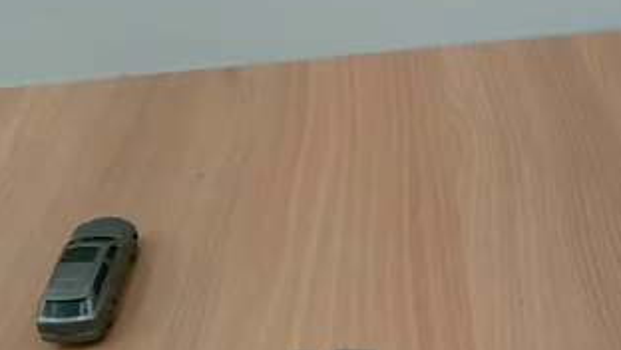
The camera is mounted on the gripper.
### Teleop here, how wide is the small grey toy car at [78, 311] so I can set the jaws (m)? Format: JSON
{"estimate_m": 0.027}

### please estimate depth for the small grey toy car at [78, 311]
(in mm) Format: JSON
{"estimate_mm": 290}

